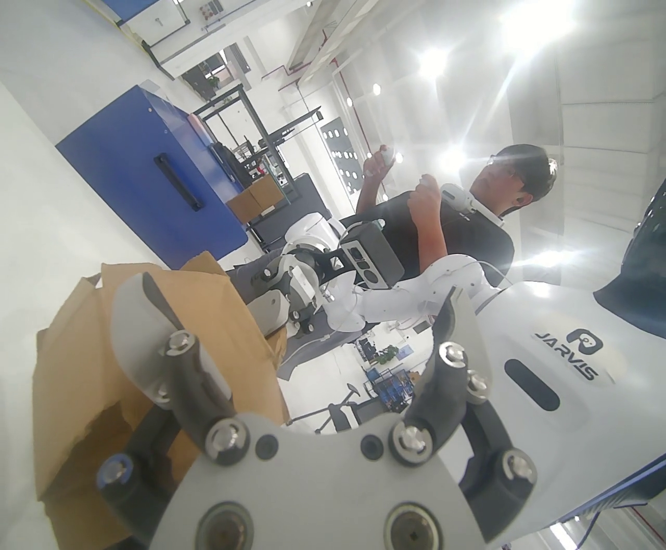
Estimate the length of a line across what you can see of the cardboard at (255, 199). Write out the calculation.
Real span: about 8.5 cm
Opposite edges: (248, 188), (264, 211)
Span in pixels = sqrt((264 - 248)^2 + (211 - 188)^2) = 28 px
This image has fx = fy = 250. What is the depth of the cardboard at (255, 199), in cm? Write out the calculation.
Depth = focal length * real span / span in pixels = 250 * 8.5 / 28 = 75.9 cm
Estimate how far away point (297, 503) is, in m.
0.050
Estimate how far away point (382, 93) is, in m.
6.117
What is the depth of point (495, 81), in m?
4.089
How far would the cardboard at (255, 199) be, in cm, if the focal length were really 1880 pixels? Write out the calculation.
Depth = focal length * real span / span in pixels = 1880 * 8.5 / 28 = 570.7 cm
